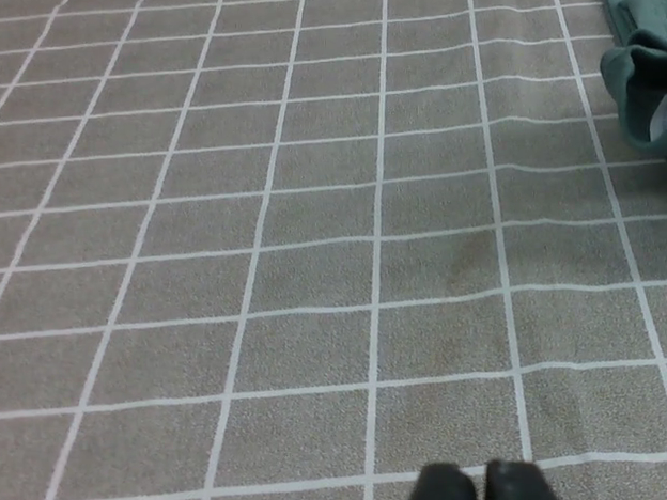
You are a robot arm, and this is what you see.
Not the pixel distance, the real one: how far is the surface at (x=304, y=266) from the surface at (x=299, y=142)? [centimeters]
9.4 centimeters
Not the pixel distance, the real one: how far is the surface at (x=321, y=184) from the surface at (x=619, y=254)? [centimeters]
13.5 centimeters
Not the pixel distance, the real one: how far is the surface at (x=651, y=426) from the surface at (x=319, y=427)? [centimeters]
10.5 centimeters
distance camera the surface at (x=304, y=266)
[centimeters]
37.8 centimeters
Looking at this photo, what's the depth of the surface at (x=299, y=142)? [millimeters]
453 millimeters
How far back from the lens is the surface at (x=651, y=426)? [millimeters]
287 millimeters
